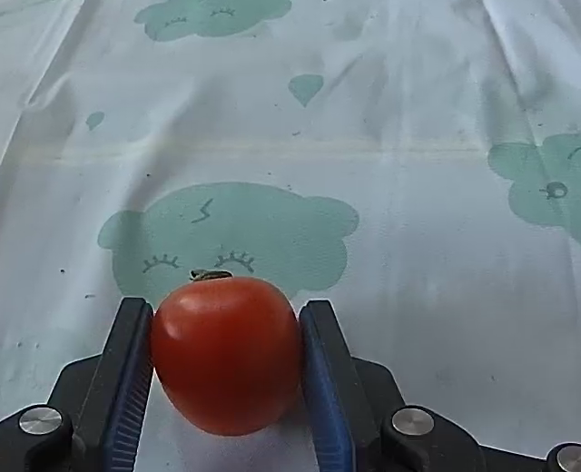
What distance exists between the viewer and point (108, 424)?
0.266ft

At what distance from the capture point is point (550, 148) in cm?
15.0

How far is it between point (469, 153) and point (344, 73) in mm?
53

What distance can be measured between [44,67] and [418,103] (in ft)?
0.522

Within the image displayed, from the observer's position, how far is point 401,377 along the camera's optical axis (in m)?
0.123

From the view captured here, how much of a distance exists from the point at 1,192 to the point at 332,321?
0.433 feet

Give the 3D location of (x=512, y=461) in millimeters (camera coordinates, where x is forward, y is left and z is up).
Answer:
(81, -37, -37)

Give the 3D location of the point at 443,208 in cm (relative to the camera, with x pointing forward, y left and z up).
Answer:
(14.6, -4.1, 0.7)

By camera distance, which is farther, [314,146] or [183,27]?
[183,27]

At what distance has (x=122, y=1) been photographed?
238 millimetres

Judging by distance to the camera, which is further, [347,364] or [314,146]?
[314,146]

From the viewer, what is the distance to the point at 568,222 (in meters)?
0.137

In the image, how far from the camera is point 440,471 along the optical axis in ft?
0.242

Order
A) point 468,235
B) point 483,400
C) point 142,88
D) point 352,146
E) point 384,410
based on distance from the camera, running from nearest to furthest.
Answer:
point 384,410, point 483,400, point 468,235, point 352,146, point 142,88

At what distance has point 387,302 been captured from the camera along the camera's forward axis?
5.28 inches

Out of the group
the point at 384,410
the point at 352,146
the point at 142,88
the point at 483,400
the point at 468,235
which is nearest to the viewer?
the point at 384,410

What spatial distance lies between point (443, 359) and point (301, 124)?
0.085 m

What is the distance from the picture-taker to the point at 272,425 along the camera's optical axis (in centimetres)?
12.2

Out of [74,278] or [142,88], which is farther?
[142,88]

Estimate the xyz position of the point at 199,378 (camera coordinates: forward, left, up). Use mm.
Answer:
(106, 17, -28)

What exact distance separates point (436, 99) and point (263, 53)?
6.6cm

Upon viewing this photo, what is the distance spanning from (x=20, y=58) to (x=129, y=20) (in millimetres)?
56

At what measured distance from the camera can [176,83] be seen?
19.4 centimetres
